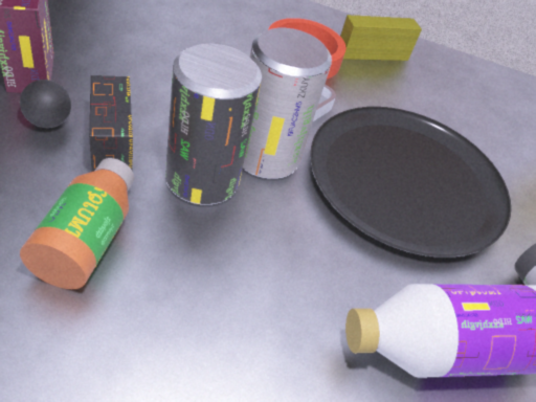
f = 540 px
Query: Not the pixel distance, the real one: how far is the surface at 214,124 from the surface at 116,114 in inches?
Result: roughly 4.1 inches
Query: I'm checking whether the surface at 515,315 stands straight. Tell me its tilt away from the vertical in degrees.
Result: roughly 77°
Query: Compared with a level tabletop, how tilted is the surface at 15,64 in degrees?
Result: roughly 90°
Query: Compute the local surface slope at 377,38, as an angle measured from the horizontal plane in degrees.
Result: roughly 90°
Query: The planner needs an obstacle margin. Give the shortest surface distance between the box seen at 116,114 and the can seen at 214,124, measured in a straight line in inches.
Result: roughly 1.1 inches
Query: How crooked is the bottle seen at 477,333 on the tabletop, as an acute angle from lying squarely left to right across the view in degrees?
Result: roughly 7°
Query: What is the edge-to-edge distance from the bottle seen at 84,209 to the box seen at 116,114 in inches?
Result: roughly 0.4 inches
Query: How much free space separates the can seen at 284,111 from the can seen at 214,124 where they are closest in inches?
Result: roughly 0.2 inches
